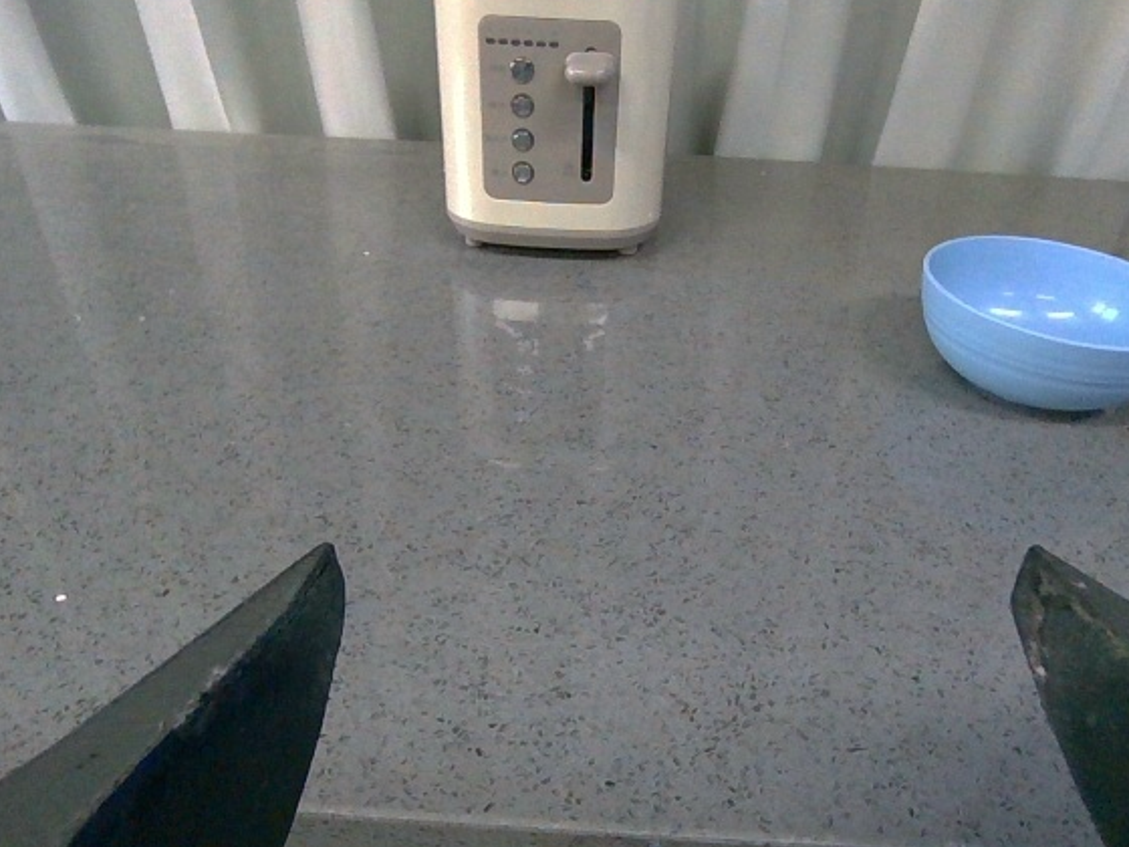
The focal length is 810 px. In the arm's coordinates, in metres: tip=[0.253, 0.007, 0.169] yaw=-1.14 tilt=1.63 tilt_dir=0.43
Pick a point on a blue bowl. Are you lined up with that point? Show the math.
Blue bowl: pixel (1059, 317)
Going straight down, the gripper lands: below the picture
Error right in the picture ≈ 0.258 m
Error up in the picture ≈ 0.343 m
Picture right, in the arm's axes = (cos(yaw), sin(yaw)) = (cos(-1.14), sin(-1.14)) = (0.418, -0.909)
Picture up, in the arm's axes = (-sin(yaw), cos(yaw)) = (0.909, 0.418)
Move = error right * picture right + error up * picture up = 0.258 * (0.418, -0.909) + 0.343 * (0.909, 0.418) = (0.420, -0.091) m
New position = tip + move = (0.253, 0.007) + (0.420, -0.091) = (0.673, -0.084) m
Distance to move = sqrt(0.420^2 + (-0.091)^2) = 0.430 m
Lined up (within 0.02 m)? 0.430 >= 0.02, so no
